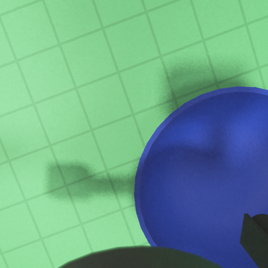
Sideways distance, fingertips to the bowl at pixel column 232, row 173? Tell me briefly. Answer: Probably 8.4 centimetres right.
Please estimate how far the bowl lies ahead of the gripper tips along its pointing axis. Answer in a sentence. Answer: I'd say 8.5 centimetres.
